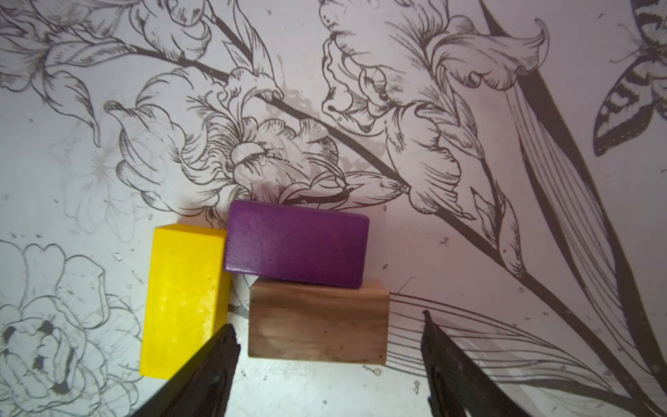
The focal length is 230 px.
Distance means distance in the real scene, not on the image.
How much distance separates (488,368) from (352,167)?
4.49 inches

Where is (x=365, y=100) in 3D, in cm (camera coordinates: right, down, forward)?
(1.8, -4.6, 11.2)

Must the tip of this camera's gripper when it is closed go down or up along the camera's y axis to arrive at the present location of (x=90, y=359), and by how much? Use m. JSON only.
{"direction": "down", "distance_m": 0.021}

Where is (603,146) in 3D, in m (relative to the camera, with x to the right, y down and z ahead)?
(0.132, -0.026, 0.112)

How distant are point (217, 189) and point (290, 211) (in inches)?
1.61

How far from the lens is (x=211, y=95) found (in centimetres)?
11.2

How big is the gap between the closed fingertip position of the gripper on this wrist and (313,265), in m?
0.028

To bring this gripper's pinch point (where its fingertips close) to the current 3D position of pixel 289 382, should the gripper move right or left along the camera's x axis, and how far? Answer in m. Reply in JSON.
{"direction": "left", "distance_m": 0.020}

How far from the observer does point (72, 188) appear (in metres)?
0.113

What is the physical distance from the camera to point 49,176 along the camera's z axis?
113 millimetres

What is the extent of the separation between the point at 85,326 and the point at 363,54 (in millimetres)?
183

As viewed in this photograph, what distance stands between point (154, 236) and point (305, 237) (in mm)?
64

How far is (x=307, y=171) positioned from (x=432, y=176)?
60 mm

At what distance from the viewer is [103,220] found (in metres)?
0.113

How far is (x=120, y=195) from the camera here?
0.113 metres

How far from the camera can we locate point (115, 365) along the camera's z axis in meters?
0.115

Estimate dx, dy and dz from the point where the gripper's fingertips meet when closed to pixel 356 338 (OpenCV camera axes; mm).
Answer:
(12, 3, 6)

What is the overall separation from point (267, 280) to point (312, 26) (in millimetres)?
113

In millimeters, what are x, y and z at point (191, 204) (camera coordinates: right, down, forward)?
(-66, 0, 113)

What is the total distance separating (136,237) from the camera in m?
0.114

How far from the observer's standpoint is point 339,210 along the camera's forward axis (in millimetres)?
113

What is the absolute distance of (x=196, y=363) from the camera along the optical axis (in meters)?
0.074
